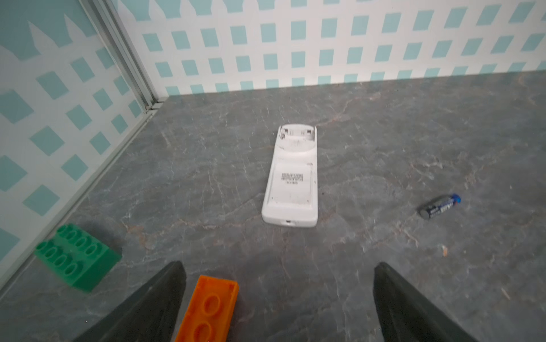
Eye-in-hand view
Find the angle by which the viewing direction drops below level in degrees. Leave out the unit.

46

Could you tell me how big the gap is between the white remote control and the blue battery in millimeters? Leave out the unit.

101

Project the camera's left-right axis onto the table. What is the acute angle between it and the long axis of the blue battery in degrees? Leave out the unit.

21

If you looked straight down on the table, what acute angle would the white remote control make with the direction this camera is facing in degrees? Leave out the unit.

14

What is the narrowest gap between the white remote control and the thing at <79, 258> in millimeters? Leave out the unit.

134

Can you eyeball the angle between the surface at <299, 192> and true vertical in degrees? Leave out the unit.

87

